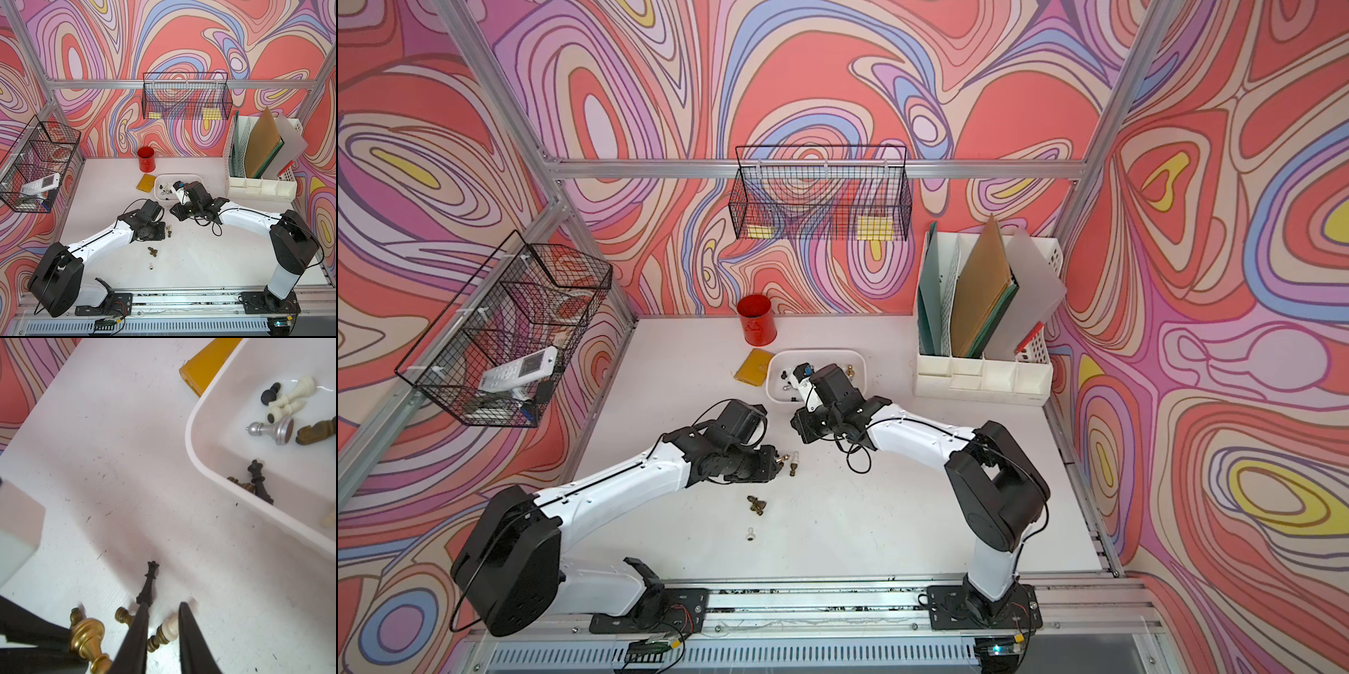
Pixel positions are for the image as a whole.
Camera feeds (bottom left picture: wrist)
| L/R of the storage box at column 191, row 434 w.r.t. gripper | right |
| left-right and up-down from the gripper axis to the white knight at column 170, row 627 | right by 0.005 metres / down by 0.089 metres |
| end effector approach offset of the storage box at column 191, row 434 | 0.118 metres |
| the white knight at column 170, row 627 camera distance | 0.179 metres |
